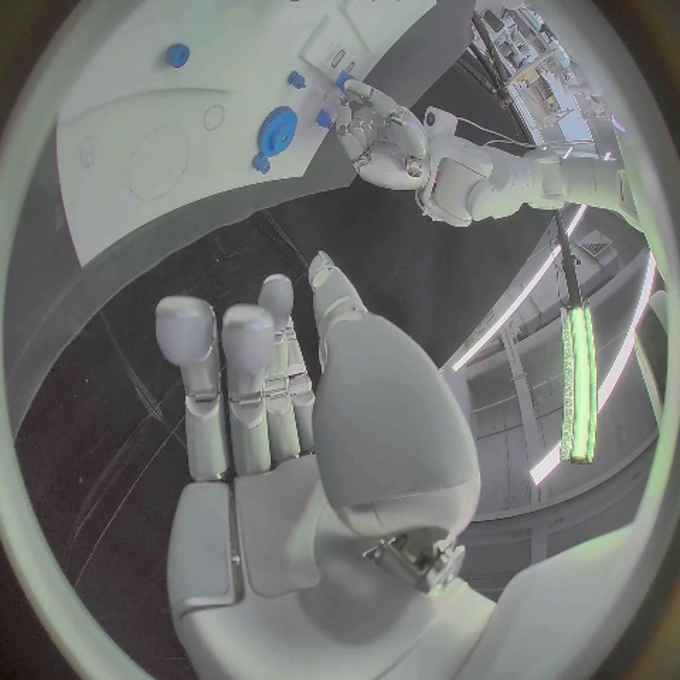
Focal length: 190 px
the depth at pixel (x=397, y=247), in inches?
37.0
Pixel (x=217, y=189) — depth, in inches?
7.6
i need the depth for pixel (x=410, y=302)
[inches]
41.9
Say which is more distant from the camera: pixel (x=395, y=288) or pixel (x=245, y=183).
pixel (x=395, y=288)
Need to know the nearer one: pixel (x=376, y=214) or pixel (x=485, y=438).
pixel (x=376, y=214)
Work out how far pixel (x=410, y=302) is from pixel (x=376, y=214). [inches]
17.7
